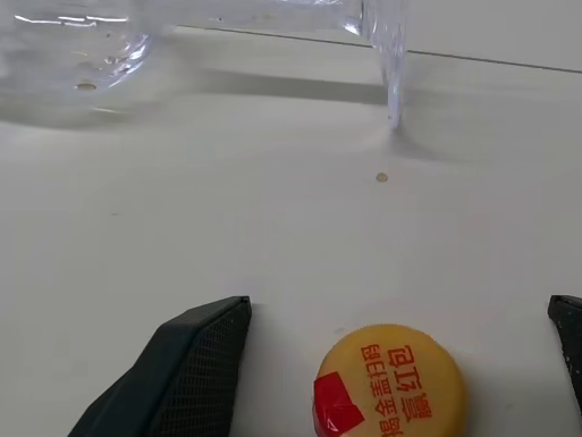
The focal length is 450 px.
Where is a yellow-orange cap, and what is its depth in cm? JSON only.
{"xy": [389, 397], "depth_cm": 8.5}
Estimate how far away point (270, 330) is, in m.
0.11
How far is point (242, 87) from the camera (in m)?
0.17
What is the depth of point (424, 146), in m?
0.15
